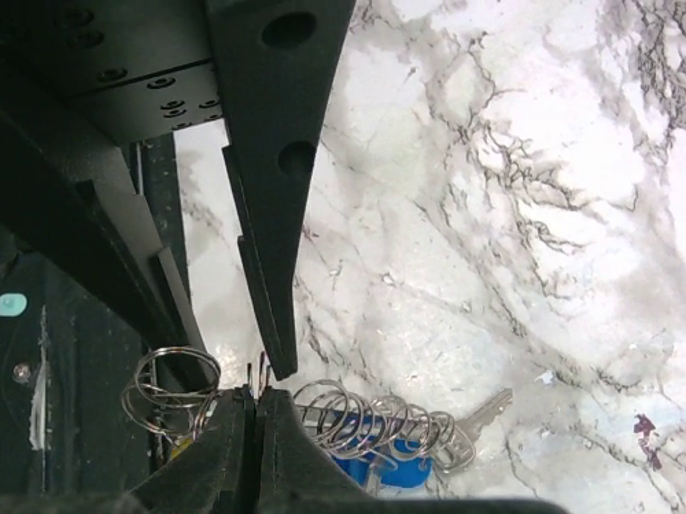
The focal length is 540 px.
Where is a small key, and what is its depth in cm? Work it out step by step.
Pixel: (456, 455)
Edge pixels: (443, 470), (502, 391)
Apparent span = √((502 − 443)² + (470 − 391)²) = 99 px
Real span ≈ 4.9 cm
Depth = focal length × real span / apparent span = 540 × 4.9 / 99 = 26.7 cm
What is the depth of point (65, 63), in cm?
9.6
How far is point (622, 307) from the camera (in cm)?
26.8
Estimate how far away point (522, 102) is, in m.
0.328
